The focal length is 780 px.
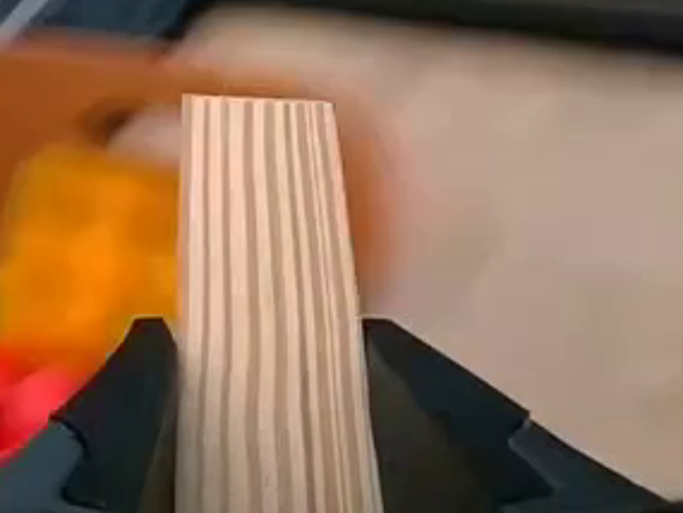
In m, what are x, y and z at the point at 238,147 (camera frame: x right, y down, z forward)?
(-0.015, -0.015, 0.109)

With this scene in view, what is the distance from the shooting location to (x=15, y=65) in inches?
10.20

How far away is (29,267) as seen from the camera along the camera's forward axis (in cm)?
23.9

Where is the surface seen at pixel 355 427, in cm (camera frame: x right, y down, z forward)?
(0.1, 2.0, 9.2)

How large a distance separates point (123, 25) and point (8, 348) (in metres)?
0.25

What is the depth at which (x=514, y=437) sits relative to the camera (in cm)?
7.7

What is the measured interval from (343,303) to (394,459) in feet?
0.07

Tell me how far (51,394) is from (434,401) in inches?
6.18

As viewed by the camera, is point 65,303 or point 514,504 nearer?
point 514,504

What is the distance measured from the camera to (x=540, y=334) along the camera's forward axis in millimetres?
320

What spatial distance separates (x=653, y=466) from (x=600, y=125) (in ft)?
0.54

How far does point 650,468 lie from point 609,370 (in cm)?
3.8

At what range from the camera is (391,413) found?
86 millimetres

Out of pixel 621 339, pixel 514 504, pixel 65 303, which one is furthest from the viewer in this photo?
pixel 621 339

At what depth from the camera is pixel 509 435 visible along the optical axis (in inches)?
3.04

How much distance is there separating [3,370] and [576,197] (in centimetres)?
25.2

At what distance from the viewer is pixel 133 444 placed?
0.07 m

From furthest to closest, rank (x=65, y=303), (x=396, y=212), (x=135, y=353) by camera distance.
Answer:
(x=396, y=212)
(x=65, y=303)
(x=135, y=353)

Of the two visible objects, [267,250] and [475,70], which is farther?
[475,70]

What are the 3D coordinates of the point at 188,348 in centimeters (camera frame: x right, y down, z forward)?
(-1.8, 1.1, 9.1)

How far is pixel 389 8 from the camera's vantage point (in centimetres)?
43.6

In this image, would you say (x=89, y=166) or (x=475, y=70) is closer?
(x=89, y=166)

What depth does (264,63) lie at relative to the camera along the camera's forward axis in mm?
425
